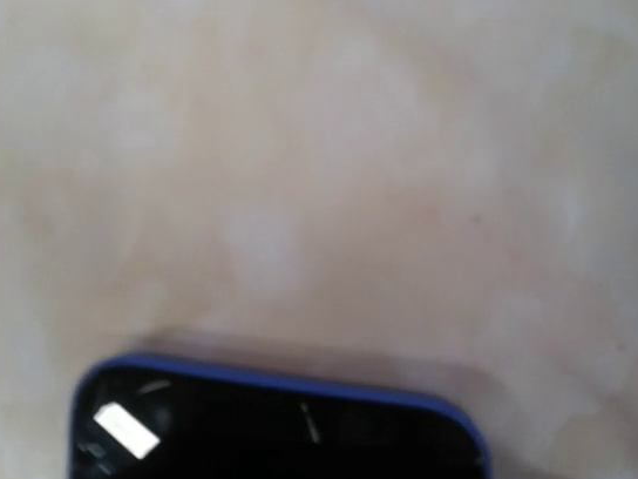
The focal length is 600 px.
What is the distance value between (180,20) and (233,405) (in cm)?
7.2

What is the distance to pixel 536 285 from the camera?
98 mm

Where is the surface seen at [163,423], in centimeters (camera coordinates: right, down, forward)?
(-2.5, 3.0, 9.2)

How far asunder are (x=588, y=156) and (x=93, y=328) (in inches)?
3.72

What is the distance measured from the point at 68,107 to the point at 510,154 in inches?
3.30

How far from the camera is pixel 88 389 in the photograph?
96 mm

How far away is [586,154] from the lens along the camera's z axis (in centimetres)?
9.8

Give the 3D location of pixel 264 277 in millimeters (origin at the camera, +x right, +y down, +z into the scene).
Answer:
(-10, 7, 104)

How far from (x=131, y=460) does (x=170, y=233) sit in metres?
0.040

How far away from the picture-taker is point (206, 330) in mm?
104

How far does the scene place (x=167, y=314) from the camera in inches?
4.16

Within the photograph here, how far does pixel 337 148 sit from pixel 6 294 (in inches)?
2.78

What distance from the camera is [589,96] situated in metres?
0.099

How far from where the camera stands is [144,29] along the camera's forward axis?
0.110 metres

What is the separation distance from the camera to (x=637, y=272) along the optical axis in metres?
0.096

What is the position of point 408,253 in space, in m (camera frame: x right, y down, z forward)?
(0.015, 0.002, 0.101)

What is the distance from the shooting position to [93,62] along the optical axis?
0.111m
